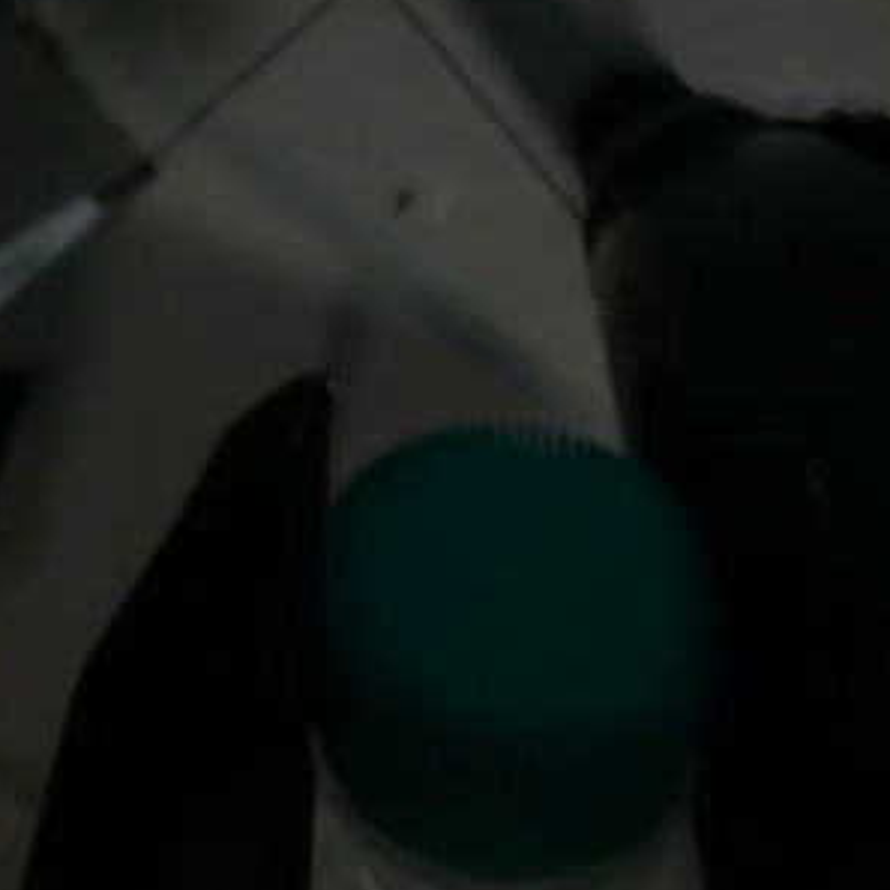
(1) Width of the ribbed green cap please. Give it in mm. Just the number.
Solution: 26
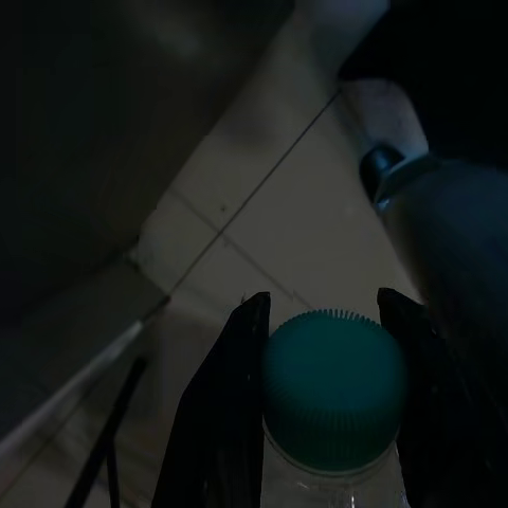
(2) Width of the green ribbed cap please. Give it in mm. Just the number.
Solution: 26
